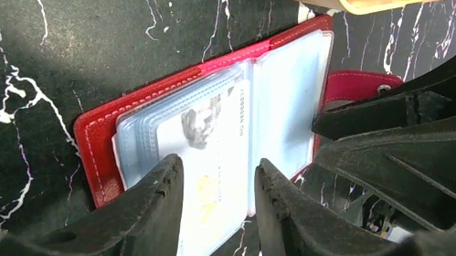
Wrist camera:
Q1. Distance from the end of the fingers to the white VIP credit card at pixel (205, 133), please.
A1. 19 mm

